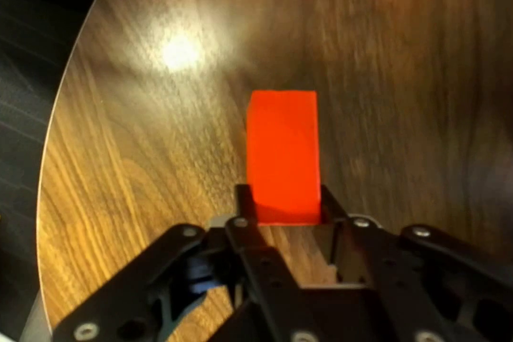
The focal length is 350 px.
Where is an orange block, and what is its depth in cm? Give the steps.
Pixel: (282, 110)
Edges: (284, 91), (284, 224)
Apparent size = 224 − 91 = 133 px
Physical size ≈ 6.1 cm
Depth = focal length × physical size ÷ apparent size = 350 × 6.1 ÷ 133 = 16.1 cm
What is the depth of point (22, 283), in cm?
156.2
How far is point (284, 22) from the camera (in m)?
0.204
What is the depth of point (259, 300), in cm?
8.2
